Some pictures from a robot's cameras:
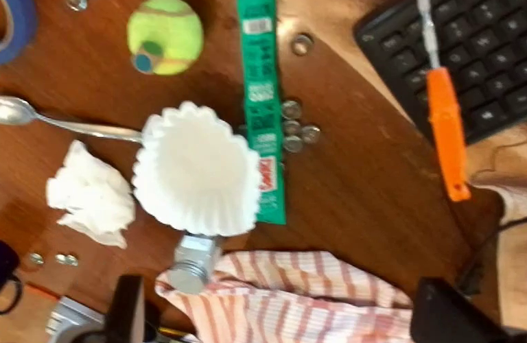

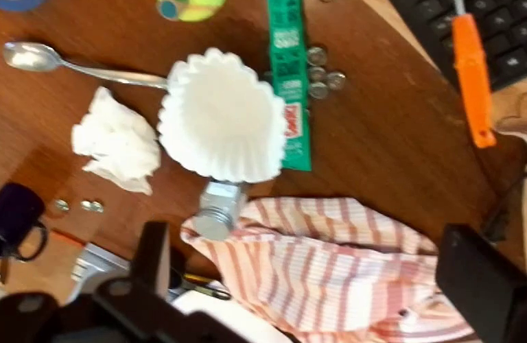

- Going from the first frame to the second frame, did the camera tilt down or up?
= down
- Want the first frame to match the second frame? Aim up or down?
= down
